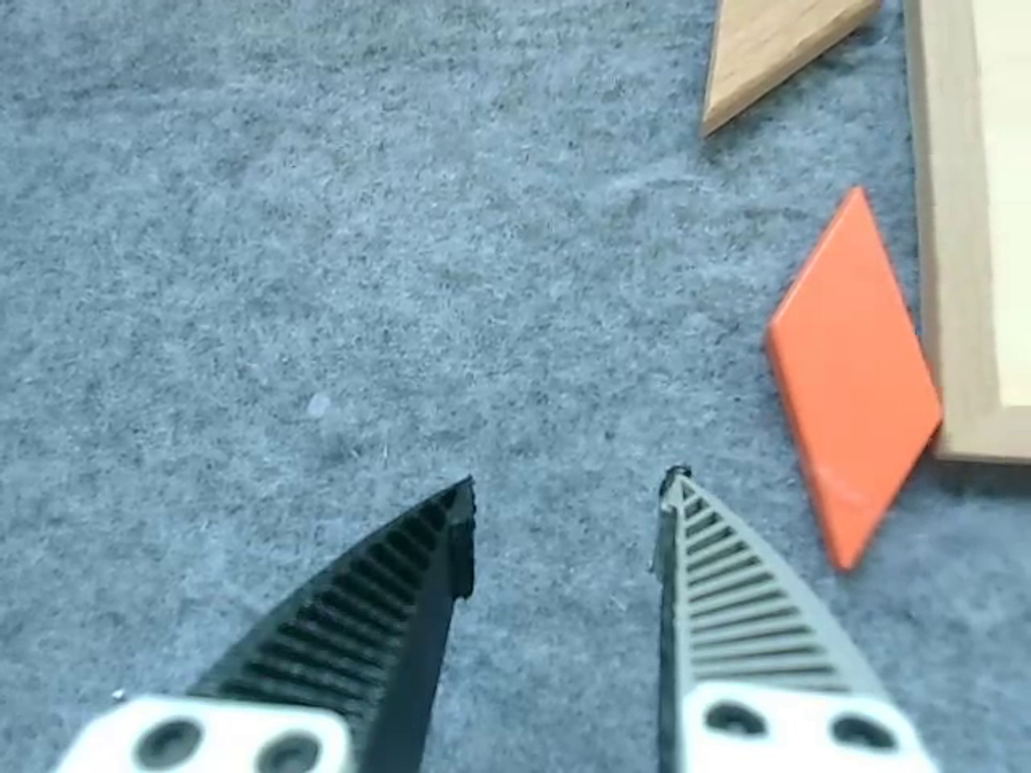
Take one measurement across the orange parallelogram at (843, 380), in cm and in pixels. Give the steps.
Physical size ≈ 2.6 cm
Endpoints: (783, 399), (924, 356)
Size in pixels = √((924 - 783)² + (399 - 356)²) = 147 px
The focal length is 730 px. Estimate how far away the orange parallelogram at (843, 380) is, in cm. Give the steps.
Distance from the camera = focal length · physical size / size in pixels = 730 · 2.6 / 147 = 12.9 cm
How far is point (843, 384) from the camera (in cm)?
13.5
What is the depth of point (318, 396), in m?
0.162
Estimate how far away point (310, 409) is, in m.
0.162
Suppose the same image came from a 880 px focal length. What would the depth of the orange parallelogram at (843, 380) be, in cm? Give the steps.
Distance from the camera = focal length · physical size / size in pixels = 880 · 2.6 / 147 = 15.6 cm
